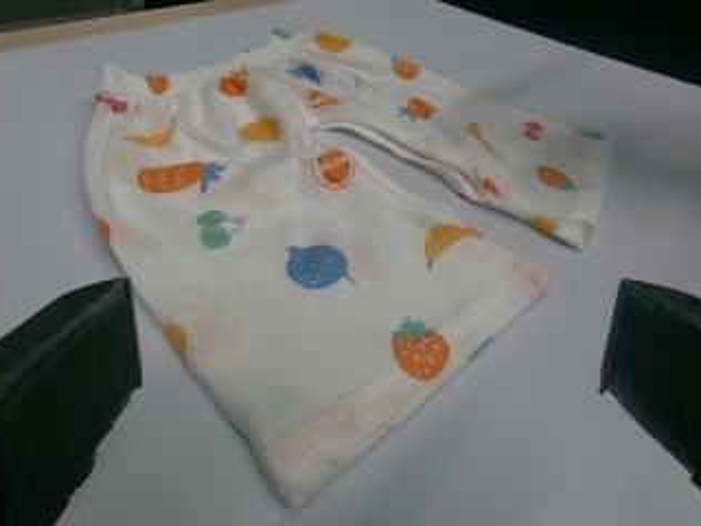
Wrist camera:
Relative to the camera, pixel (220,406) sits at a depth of 161 mm.
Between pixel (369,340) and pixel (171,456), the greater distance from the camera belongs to pixel (369,340).
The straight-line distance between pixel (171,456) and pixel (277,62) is 311 mm.
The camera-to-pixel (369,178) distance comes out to 264 mm.
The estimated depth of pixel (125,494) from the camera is 137 mm.
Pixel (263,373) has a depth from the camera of 172 mm.
